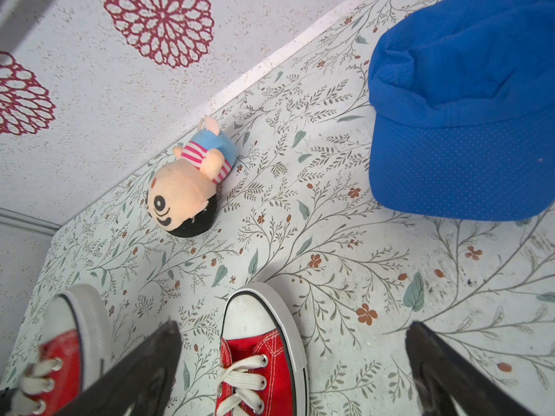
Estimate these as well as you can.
How far is the shoe located at (263,380) beyond where the jaws currently end, along the gripper axis (centimetres)?
Still 6.2 centimetres.
The shoe located at (263,380) - right of the hand or not?
No
How far above or below the gripper's pointing line is the shoe located at (263,380) in the wrist camera image (centimetres)?
A correction of 14.6 centimetres down.
